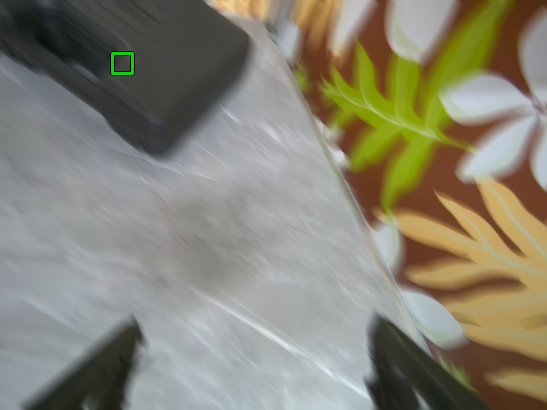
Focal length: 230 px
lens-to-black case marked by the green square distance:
21.1 cm
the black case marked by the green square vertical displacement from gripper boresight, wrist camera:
up 10.1 cm
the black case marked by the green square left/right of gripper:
left
